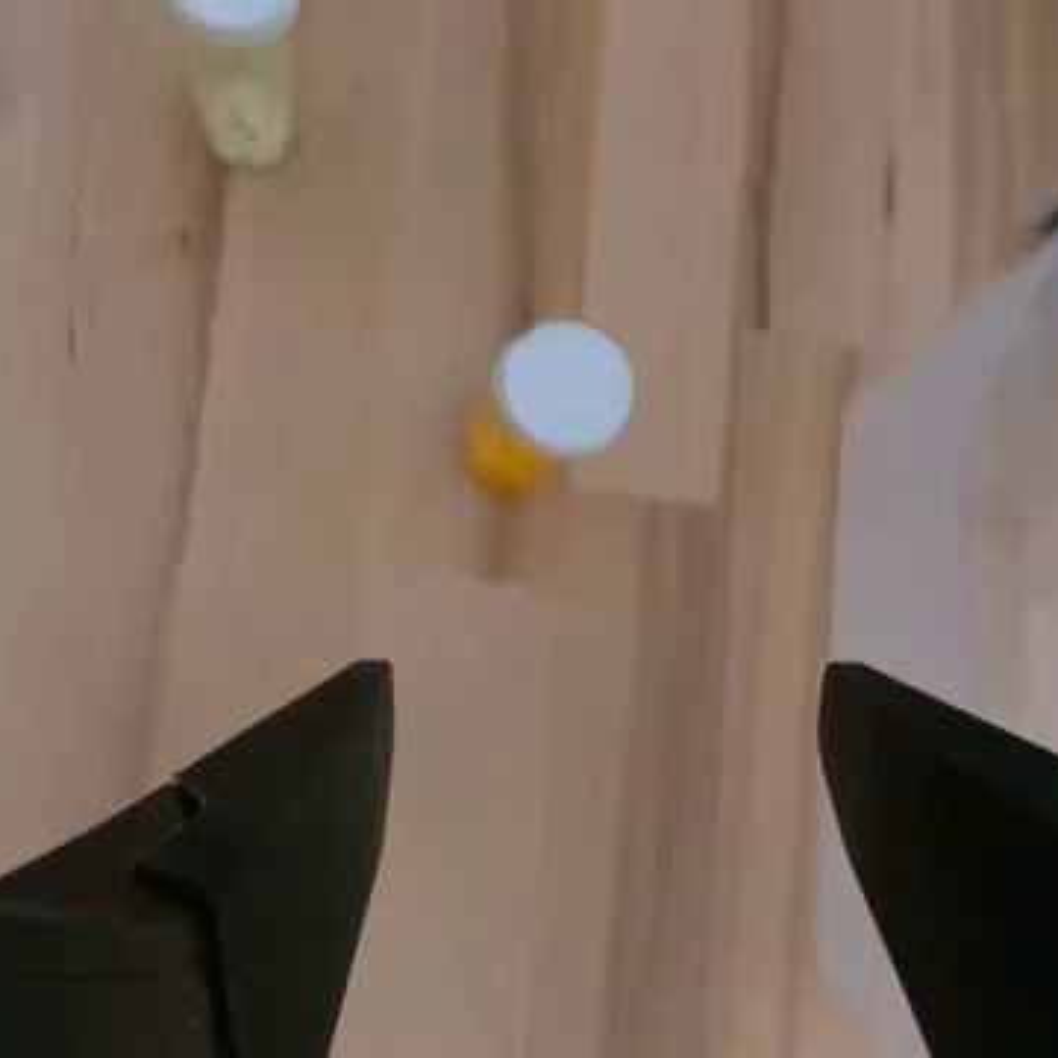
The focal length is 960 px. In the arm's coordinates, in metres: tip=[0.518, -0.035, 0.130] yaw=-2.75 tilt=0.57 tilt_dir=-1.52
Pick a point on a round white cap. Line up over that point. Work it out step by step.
Round white cap: pixel (565, 371)
Going straight down, the gripper lands at: (456, 702)
Gap right in the picture: about 0.011 m
Gap up in the picture: about 0.064 m
Picture right, in the arm's axes = (cos(yaw), sin(yaw)) = (cos(-2.75), sin(-2.75)) = (-0.924, -0.382)
Picture up, in the arm's axes = (-sin(yaw), cos(yaw)) = (0.382, -0.924)
Move = gap right * picture right + gap up * picture up = 0.011 * (-0.924, -0.382) + 0.064 * (0.382, -0.924) = (0.014, -0.063) m
Goal = tip + move = (0.518, -0.035) + (0.014, -0.063) = (0.532, -0.098) m
Distance to move = sqrt(0.014^2 + (-0.063)^2) = 0.065 m
Lined up before the move (within 0.02 m)? 0.065 >= 0.02, so no
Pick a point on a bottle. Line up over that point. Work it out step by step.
Bottle: pixel (236, 48)
Going straight down, the gripper lands at: (456, 702)
Gap right in the picture: about -0.056 m
Gap up in the picture: about 0.130 m
Picture right, in the arm's axes = (cos(yaw), sin(yaw)) = (cos(-2.75), sin(-2.75)) = (-0.924, -0.382)
Picture up, in the arm's axes = (-sin(yaw), cos(yaw)) = (0.382, -0.924)
Move = gap right * picture right + gap up * picture up = -0.056 * (-0.924, -0.382) + 0.130 * (0.382, -0.924) = (0.101, -0.099) m
Goal = tip + move = (0.518, -0.035) + (0.101, -0.099) = (0.619, -0.134) m
Distance to move = sqrt(0.101^2 + (-0.099)^2) = 0.141 m
Lined up before the move (within 0.02 m)? 0.141 >= 0.02, so no
